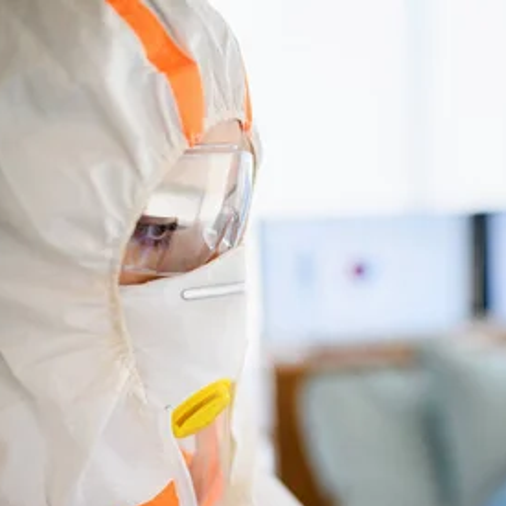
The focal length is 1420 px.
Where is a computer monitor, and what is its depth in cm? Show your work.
Location: (365, 278)
Edge pixels: (264, 287), (470, 269)
Apparent span = sqrt((470 - 264)**2 + (287 - 269)**2) = 207 px
Actual span ~ 42.0 cm
Depth = focal length * actual span / apparent span = 1420 * 42.0 / 207 = 288.1 cm
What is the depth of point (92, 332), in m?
1.431
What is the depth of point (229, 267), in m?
1.507
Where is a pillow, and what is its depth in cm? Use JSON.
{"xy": [389, 494], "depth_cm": 262.2}
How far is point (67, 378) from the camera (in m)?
1.426
